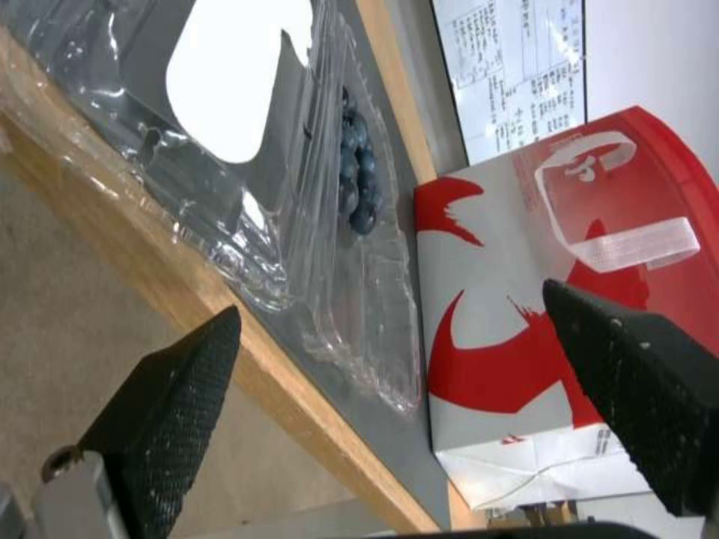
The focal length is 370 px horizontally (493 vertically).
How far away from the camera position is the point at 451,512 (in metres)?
0.37

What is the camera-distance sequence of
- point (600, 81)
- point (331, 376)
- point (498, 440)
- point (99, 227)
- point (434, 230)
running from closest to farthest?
1. point (99, 227)
2. point (331, 376)
3. point (498, 440)
4. point (434, 230)
5. point (600, 81)

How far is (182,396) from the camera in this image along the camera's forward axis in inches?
3.17

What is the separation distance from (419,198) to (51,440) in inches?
33.59

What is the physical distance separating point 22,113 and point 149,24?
0.06 metres

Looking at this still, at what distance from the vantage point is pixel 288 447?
150.5 centimetres

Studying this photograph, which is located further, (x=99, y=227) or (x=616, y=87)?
(x=616, y=87)

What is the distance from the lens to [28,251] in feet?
2.60

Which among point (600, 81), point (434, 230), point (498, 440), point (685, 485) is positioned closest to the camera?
point (685, 485)

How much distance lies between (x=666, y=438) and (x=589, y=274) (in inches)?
12.48

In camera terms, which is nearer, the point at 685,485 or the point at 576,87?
the point at 685,485

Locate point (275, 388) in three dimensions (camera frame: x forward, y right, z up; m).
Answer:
(0.166, -0.038, -0.039)

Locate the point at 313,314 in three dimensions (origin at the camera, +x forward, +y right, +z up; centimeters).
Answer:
(19.1, -2.4, -1.7)

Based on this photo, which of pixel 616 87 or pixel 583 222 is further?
pixel 616 87

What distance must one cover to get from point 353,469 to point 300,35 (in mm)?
182

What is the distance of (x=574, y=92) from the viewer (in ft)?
8.65

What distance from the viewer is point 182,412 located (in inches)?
3.17

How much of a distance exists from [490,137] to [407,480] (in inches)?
117.99

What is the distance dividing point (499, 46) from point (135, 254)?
9.268 feet

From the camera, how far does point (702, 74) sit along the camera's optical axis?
2.48 meters

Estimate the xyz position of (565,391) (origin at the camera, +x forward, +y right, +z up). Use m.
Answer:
(0.329, 0.188, -0.081)

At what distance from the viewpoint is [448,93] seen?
3063 millimetres

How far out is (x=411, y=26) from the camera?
2772 mm
